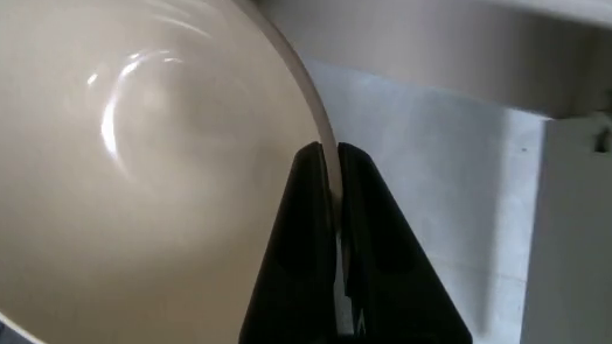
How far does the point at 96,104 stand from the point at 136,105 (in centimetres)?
1.8

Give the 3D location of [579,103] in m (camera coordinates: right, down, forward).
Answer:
(0.291, -0.073, 0.405)

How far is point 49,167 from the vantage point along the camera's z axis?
6.89 inches

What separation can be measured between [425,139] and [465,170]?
7.5 centimetres

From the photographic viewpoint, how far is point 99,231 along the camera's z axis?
183mm

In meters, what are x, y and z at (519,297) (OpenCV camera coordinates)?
(0.330, 0.195, 0.595)

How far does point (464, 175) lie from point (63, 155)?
20.88 inches

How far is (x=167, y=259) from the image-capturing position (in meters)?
0.18

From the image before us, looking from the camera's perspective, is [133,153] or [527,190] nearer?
[133,153]

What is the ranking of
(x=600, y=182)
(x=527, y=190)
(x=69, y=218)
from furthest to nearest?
(x=527, y=190) > (x=600, y=182) > (x=69, y=218)

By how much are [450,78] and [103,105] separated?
1.155ft

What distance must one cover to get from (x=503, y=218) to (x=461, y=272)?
0.344ft

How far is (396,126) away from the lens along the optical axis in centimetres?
58.4

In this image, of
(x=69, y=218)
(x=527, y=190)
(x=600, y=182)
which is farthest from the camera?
(x=527, y=190)

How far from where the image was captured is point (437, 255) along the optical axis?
60.3cm

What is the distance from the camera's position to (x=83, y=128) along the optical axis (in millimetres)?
179

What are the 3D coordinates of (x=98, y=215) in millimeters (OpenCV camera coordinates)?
(-100, 21, 184)

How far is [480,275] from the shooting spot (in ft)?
1.97

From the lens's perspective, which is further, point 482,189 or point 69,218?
point 482,189

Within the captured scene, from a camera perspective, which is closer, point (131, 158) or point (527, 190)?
point (131, 158)

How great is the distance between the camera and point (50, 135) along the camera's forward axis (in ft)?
0.57

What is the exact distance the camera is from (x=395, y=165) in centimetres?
59.0

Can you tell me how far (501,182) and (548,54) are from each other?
0.717 feet
